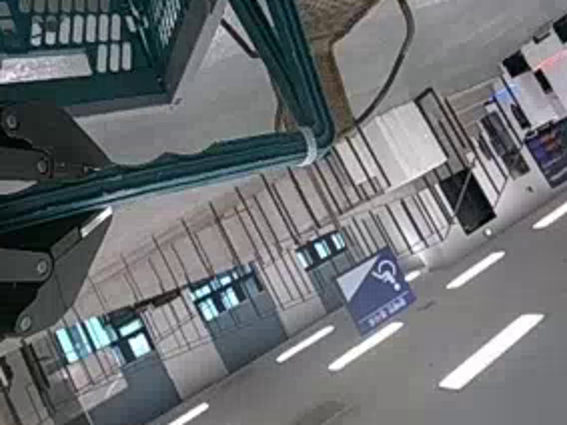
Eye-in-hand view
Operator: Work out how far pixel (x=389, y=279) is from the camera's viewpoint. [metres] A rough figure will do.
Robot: 3.9 m
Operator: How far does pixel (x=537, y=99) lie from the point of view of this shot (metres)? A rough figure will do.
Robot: 5.7 m
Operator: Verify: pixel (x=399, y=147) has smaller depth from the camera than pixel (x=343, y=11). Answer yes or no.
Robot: No
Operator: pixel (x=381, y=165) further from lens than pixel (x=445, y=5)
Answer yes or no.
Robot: Yes
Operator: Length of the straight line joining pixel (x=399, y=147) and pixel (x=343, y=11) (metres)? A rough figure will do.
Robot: 3.7 m
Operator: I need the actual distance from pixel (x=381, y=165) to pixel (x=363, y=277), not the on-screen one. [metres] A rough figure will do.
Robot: 1.7 m
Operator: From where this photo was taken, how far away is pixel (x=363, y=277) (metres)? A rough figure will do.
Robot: 3.8 m
